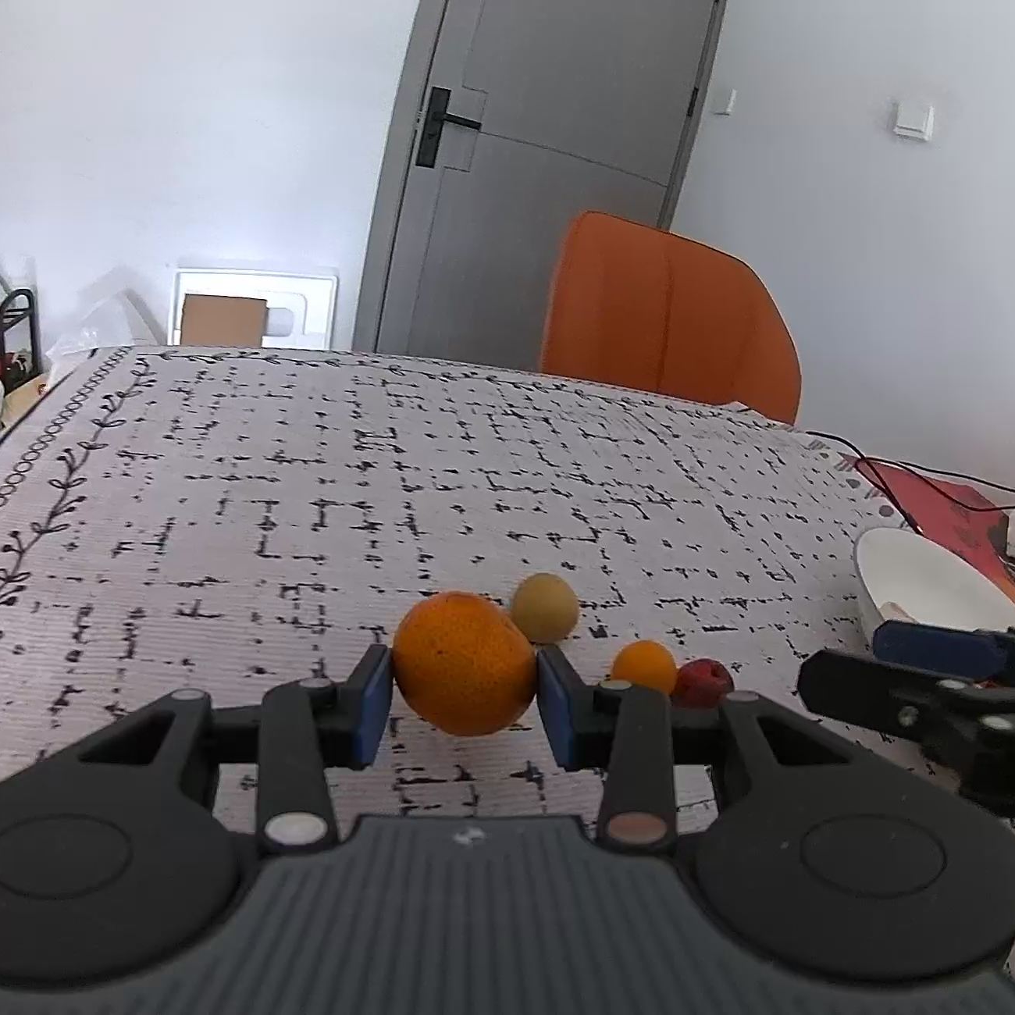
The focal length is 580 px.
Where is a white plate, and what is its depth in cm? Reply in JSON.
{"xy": [934, 586], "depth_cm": 29.8}
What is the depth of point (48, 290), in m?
1.277
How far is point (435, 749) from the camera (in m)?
0.174
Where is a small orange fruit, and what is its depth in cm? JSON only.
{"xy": [644, 664], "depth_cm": 19.8}
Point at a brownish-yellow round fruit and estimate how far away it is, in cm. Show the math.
Location: (462, 664)
Edges: (411, 707), (512, 623)
Apparent size = √((512 − 411)² + (707 − 623)²) = 131 px
Real size ≈ 3.3 cm
Distance from the camera = focal length × real size ÷ apparent size = 580 × 3.3 ÷ 131 = 14.6 cm
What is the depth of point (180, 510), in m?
0.239
